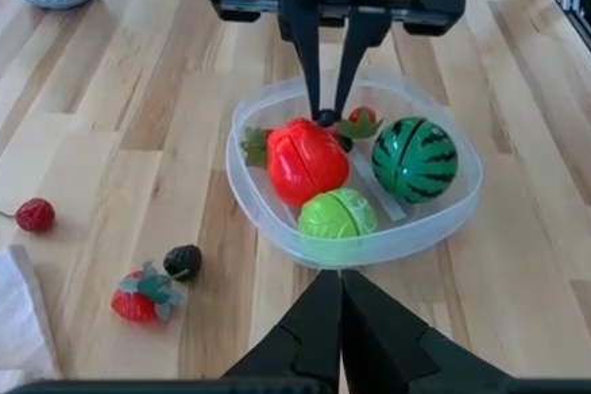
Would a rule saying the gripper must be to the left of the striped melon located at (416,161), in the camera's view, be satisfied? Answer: yes
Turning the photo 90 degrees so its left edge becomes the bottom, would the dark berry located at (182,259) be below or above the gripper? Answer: below
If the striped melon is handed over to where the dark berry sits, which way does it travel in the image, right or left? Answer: left
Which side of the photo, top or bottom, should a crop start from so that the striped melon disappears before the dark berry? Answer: top
